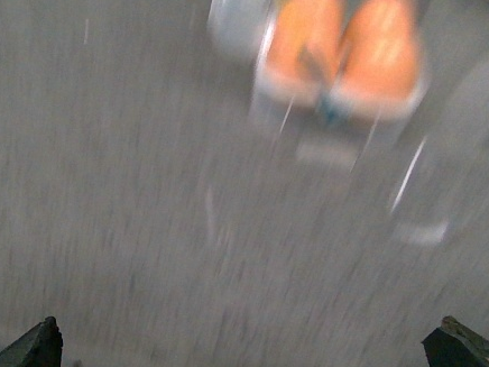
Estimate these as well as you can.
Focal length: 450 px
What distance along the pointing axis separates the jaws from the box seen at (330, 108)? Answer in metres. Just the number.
0.179
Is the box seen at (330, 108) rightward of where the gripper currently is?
yes
